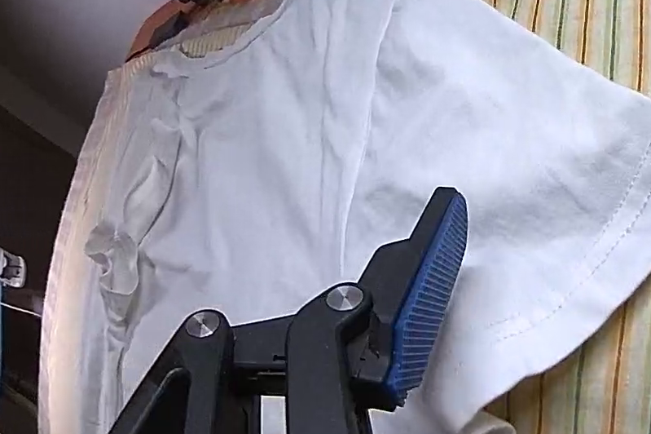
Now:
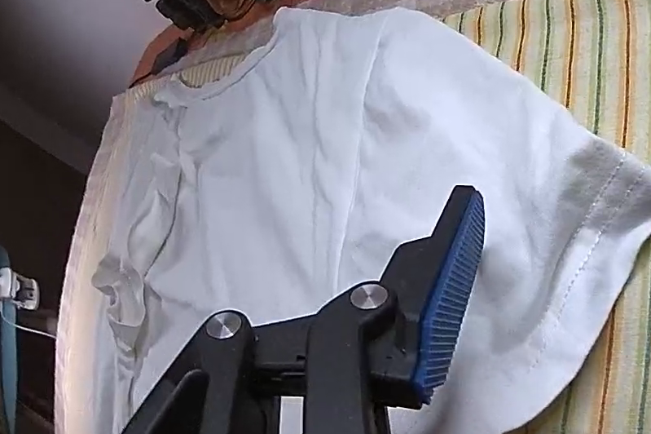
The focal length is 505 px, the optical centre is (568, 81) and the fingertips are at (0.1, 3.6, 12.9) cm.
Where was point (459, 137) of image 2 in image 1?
[475, 91]
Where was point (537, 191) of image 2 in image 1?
[554, 139]
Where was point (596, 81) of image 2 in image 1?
[610, 41]
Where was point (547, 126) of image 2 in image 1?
[565, 81]
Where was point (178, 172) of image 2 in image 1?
[177, 138]
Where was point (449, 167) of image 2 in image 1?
[463, 120]
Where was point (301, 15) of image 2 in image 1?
out of view
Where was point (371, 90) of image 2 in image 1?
[385, 50]
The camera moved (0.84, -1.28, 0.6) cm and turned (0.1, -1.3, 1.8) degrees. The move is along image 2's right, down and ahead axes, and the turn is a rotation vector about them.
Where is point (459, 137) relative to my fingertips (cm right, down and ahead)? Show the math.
Same point in image 1: (475, 91)
Lens distortion: small
With the camera's turn undone = (475, 91) rotated by (-0.1, 1.3, -1.8) degrees = (487, 95)
Disparity in y = 95 - 137 = -42 px
Pixels from centre = 95 - 81 = 14 px
Depth = (focal length × move down - pixels from centre × move ahead) / disparity = (505 × (-1.28) - 14 × 0.6) / (-42) = (-646.4 - 8.4) / (-42) = -654.8 / (-42) = 15.6 cm
Right of the camera = (x - centre x) × depth / focal length = (459 - 568) × 15.6 / 505 = -3.4 cm
Down from the camera = (y - centre y) × depth / focal length = (137 - 81) × 15.6 / 505 = 1.7 cm
From the fingertips = (right, down, depth) - fingertips = (-3.4, 1.7, 15.6) - (0.1, 3.6, 12.9) = (-3.5, -1.9, 2.7) cm
Between the fingers? no
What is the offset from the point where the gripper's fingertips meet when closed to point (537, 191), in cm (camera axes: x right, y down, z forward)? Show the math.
Same point in image 1: (554, 139)
Lens distortion: small
With the camera's turn undone = (554, 139) rotated by (-0.1, 1.3, -1.8) degrees = (567, 140)
Disparity in y = 140 - 191 = -51 px
Pixels from centre = 140 - 81 = 59 px
Depth = (focal length × move down - pixels from centre × move ahead) / disparity = (505 × (-1.28) - 59 × 0.6) / (-51) = (-646.4 - 35.4) / (-51) = -681.8 / (-51) = 13.4 cm
Right of the camera = (x - centre x) × depth / focal length = (537 - 568) × 13.4 / 505 = -0.8 cm
Down from the camera = (y - centre y) × depth / focal length = (191 - 81) × 13.4 / 505 = 2.9 cm
From the fingertips = (right, down, depth) - fingertips = (-0.8, 2.9, 13.4) - (0.1, 3.6, 12.9) = (-0.9, -0.7, 0.5) cm
Between the fingers? maybe
